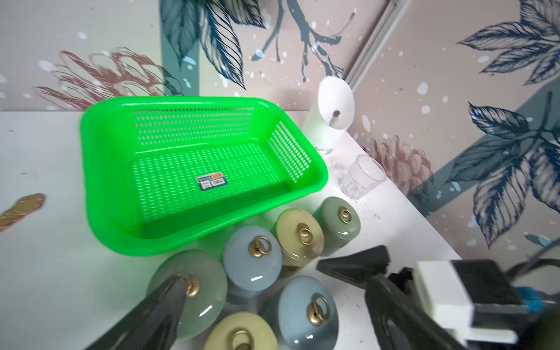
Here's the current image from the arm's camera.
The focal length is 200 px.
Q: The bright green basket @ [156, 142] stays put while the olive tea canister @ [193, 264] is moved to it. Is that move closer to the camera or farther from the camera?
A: farther
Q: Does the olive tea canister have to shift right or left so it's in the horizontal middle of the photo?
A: right
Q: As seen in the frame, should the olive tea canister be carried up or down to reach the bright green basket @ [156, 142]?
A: up
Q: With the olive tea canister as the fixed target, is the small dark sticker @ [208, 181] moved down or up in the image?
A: down
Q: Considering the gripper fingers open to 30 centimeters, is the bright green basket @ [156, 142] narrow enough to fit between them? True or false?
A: False
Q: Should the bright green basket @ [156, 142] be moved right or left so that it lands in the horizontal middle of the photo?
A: right
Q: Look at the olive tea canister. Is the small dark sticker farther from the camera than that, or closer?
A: farther
